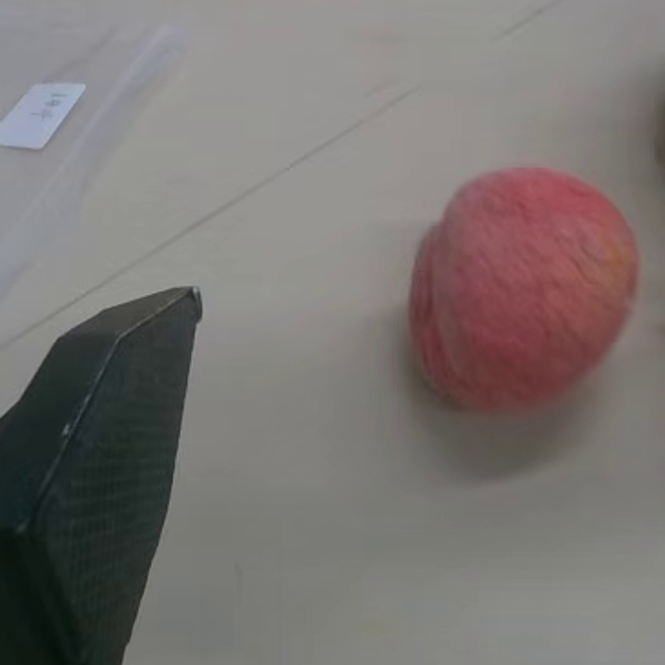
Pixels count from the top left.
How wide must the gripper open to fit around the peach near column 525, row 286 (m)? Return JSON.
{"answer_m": 0.053}
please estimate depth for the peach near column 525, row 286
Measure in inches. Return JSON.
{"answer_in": 6.8}
